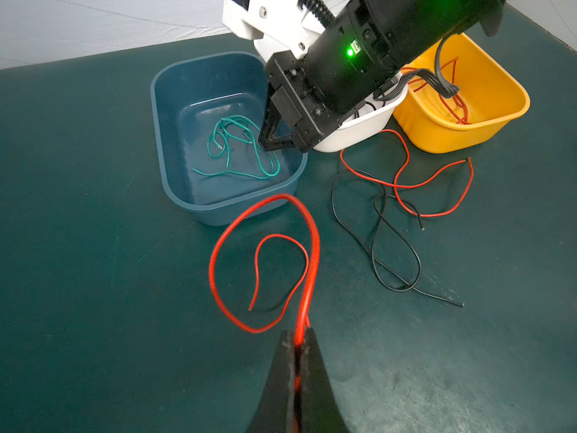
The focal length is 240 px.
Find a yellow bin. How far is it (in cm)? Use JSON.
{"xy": [496, 98], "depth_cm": 37.3}
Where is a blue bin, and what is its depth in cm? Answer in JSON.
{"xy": [205, 89], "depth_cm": 38.7}
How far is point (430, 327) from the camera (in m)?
0.259
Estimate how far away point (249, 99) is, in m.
0.409
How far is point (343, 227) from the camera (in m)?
0.309
